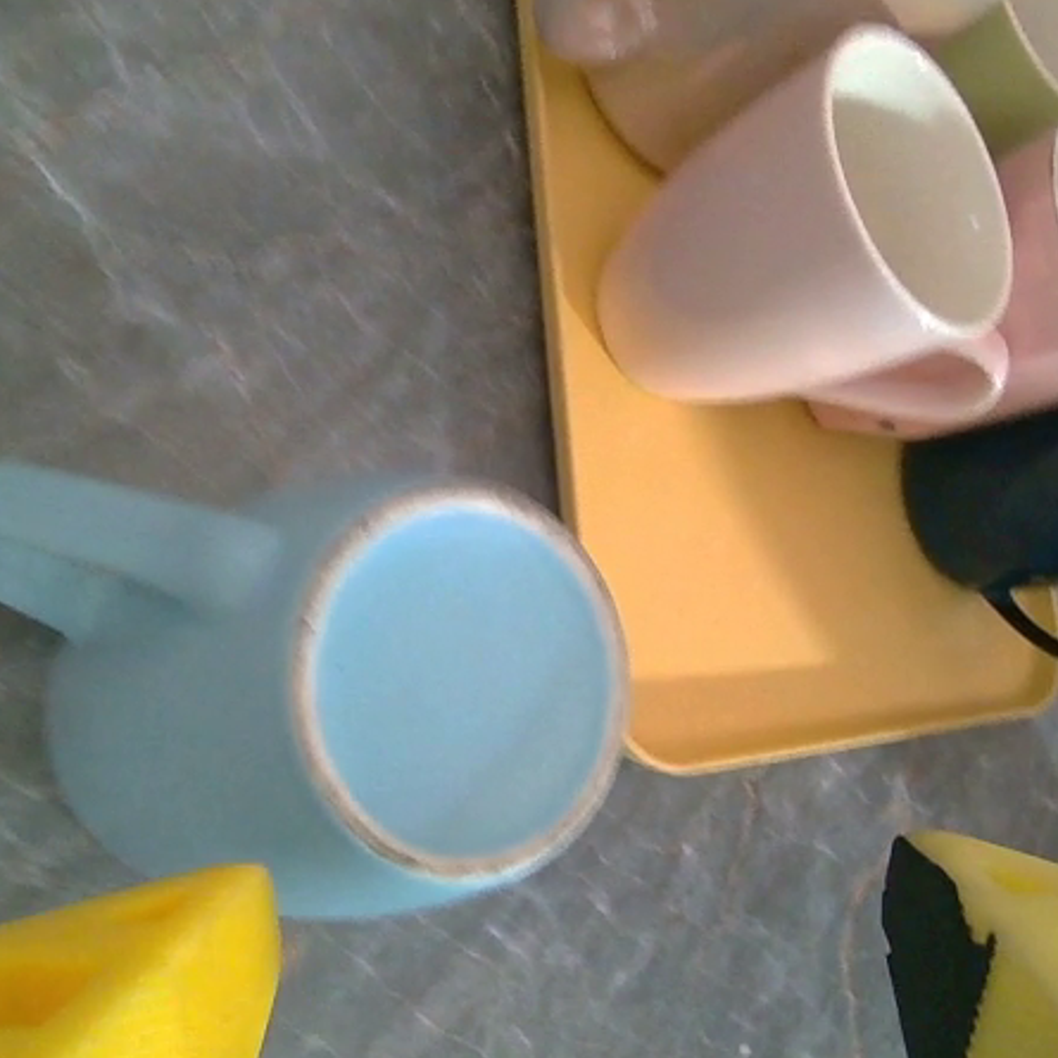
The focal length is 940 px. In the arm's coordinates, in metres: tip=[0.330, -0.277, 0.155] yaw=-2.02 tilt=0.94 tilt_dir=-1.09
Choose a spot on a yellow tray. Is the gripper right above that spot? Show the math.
Yellow tray: pixel (792, 624)
Spot straight below the gripper: (400, 860)
Offset right in the image ≈ 0.202 m
Offset up in the image ≈ 0.063 m
Image right, in the arm's axes = (cos(yaw), sin(yaw)) = (cos(-2.02), sin(-2.02)) = (-0.434, -0.901)
Image up, in the arm's axes = (-sin(yaw), cos(yaw)) = (0.901, -0.434)
Move = offset right × image right + offset up × image up = 0.202 × (-0.434, -0.901) + 0.063 × (0.901, -0.434) = (-0.031, -0.209) m
Goal = tip + move = (0.330, -0.277) + (-0.031, -0.209) = (0.299, -0.486) m
Distance to move = √((-0.031)² + (-0.209)²) = 0.211 m
Lined up (within 0.02 m)? 0.211 ≥ 0.02, so no
